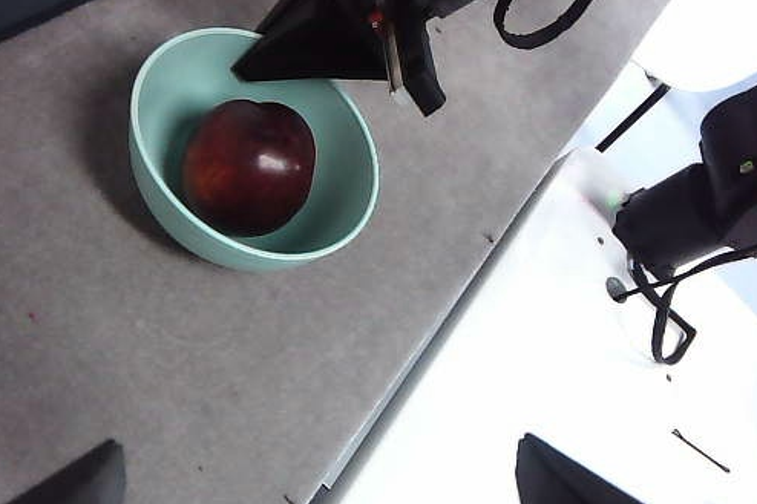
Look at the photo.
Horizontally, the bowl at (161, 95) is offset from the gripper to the left.
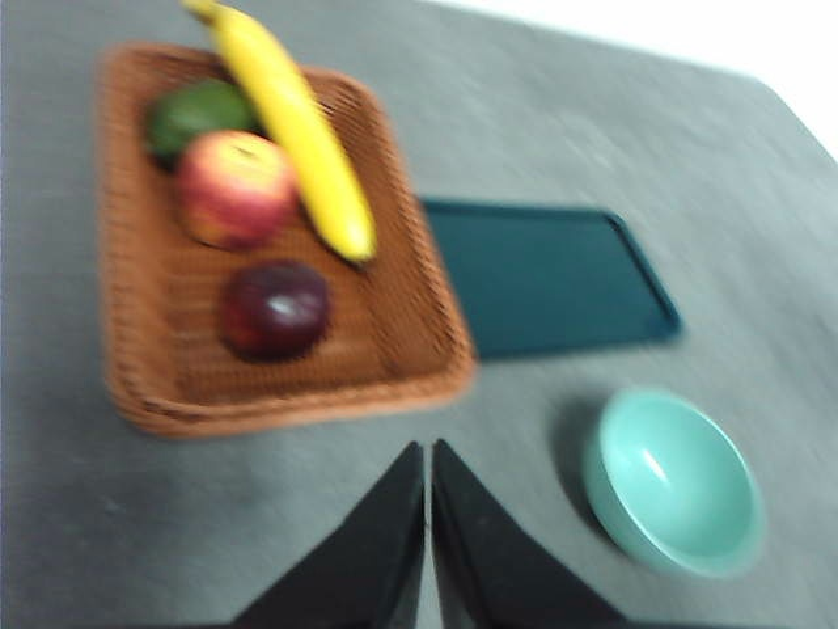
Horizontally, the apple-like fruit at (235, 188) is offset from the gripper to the left.
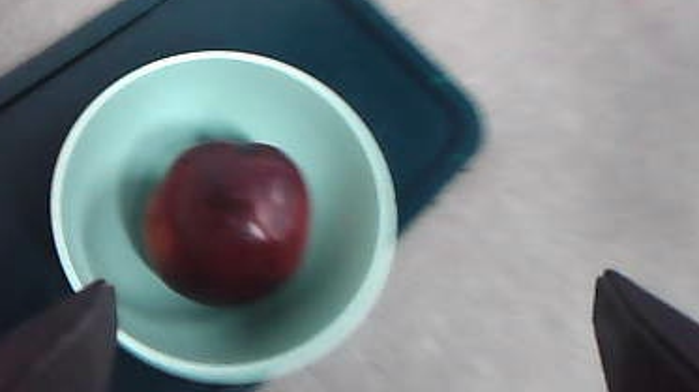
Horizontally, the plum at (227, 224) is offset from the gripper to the left.
